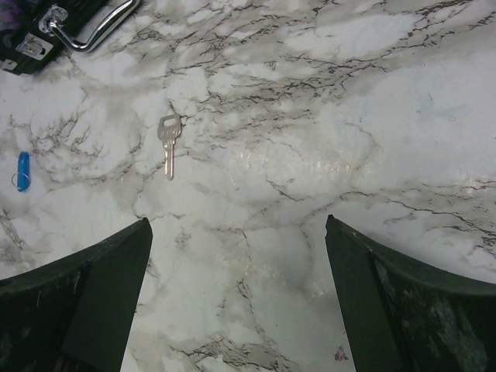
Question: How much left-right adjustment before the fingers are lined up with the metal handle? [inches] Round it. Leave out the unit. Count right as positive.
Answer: -7

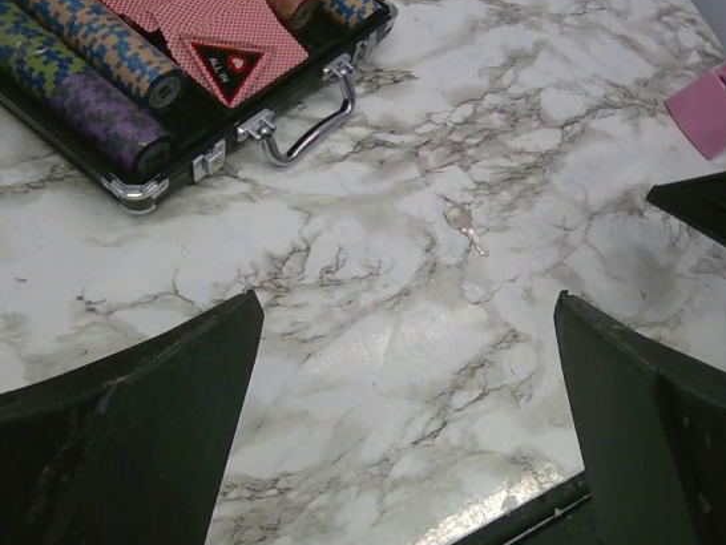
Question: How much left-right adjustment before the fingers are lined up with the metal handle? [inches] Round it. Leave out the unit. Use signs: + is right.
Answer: -5

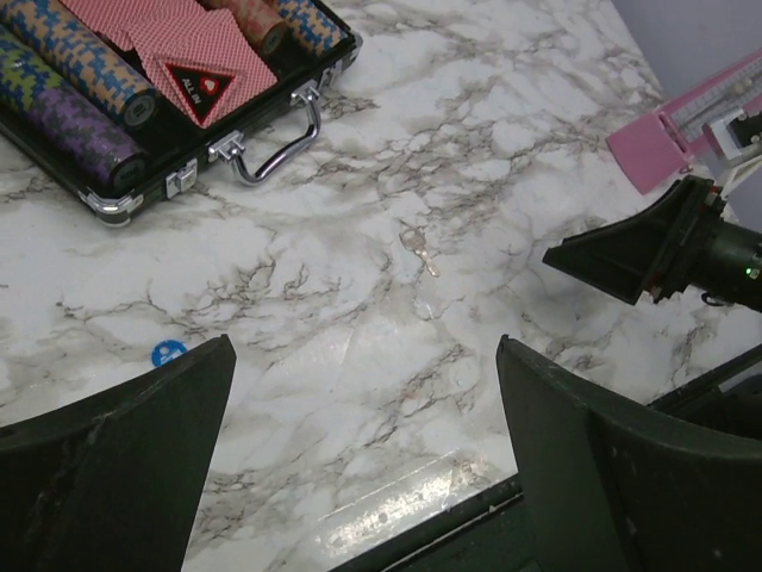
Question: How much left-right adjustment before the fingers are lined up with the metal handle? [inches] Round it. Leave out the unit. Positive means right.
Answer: -4

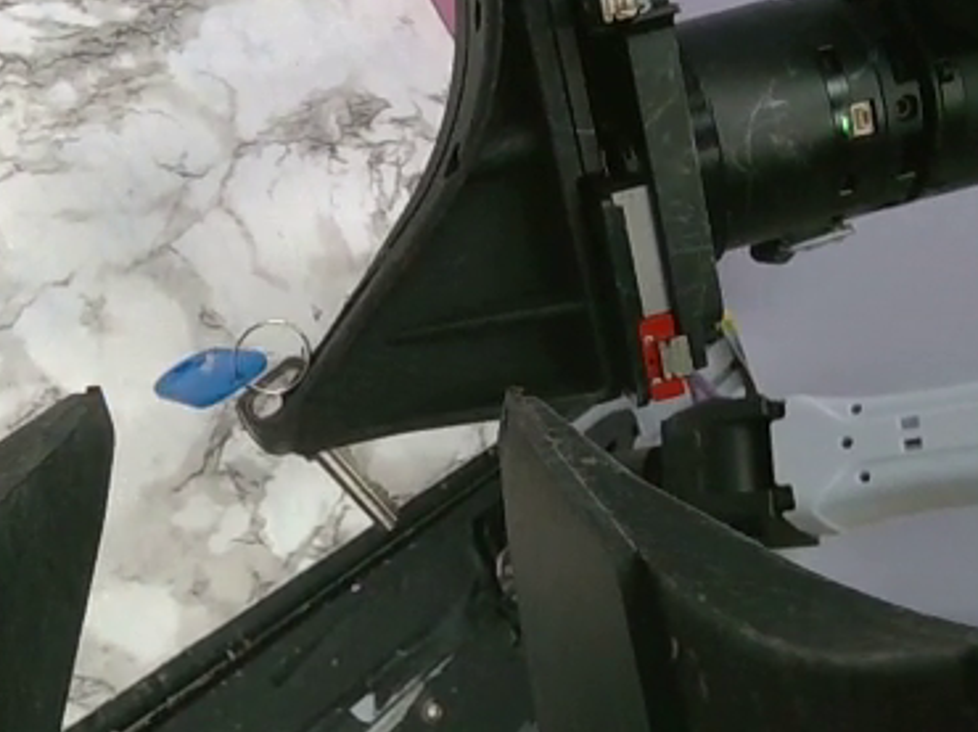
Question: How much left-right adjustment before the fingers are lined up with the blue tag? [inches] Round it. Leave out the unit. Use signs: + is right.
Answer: -1

